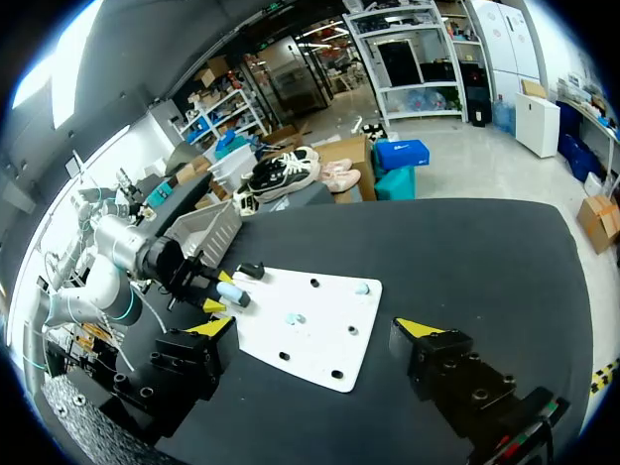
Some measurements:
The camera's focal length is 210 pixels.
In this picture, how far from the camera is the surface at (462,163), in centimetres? ~146.7 centimetres
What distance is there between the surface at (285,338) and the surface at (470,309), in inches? ~10.2 inches
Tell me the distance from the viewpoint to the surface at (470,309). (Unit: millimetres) ~193 millimetres
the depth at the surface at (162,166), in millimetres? ~3851 millimetres
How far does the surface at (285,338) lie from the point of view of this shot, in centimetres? ~27.2 centimetres
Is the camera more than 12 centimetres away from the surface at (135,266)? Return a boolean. true
